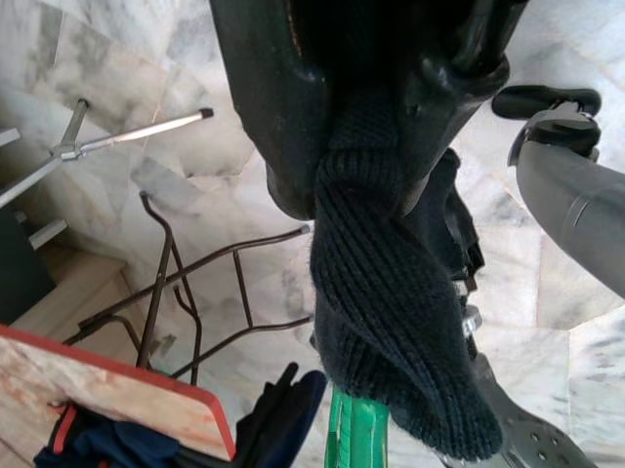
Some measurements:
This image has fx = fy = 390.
What is the distance between the camera and the spot at pixel column 576, row 222? Report lengths in inches. Number only.
Answer: 12.8
Between the knit @ column 381, row 323 and the spot at pixel column 484, row 198, which is further from where the shot was taken?
Answer: spot at pixel column 484, row 198
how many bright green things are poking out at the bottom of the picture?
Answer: there's just one bright green thing at the bottom.
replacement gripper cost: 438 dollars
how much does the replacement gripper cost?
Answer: the replacement gripper costs 438 dollars.
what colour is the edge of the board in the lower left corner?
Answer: the edge of that board is red.
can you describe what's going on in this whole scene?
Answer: a dark gripper is holding a ribbed knit item, with a bright green object just below it. underneath there's a pale marble-look floor with a thin dark metal frame, some silver metal legs and a red-edged board around it. a grey robotic-looking part is on the right.
